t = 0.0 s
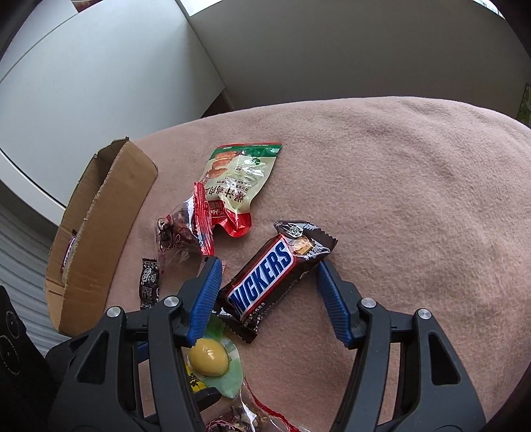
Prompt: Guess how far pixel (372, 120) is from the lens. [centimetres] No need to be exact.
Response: 16 cm.

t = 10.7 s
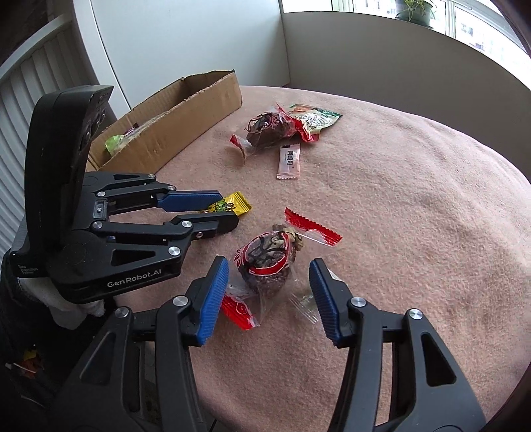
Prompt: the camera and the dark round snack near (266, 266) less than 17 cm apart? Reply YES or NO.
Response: YES.

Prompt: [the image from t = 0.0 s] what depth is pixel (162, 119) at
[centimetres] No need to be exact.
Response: 46 cm.

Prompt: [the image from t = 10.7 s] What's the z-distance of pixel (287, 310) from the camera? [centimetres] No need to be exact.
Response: 12 cm.

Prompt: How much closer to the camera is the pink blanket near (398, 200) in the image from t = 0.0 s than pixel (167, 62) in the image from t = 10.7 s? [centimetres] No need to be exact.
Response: 23 cm.

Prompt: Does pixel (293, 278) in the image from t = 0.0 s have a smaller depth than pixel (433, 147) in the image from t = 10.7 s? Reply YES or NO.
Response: YES.

